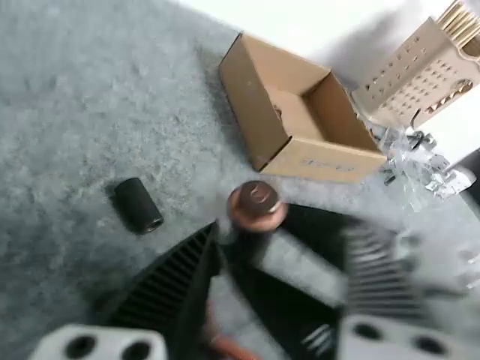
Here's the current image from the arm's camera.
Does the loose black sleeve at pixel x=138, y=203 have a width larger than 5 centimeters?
nope
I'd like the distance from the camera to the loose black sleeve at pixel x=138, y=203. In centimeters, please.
20.6
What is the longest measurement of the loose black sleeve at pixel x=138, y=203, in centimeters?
3.6
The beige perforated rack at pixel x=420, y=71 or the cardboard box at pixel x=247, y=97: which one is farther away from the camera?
beige perforated rack
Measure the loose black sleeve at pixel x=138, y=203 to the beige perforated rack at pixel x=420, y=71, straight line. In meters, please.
0.524
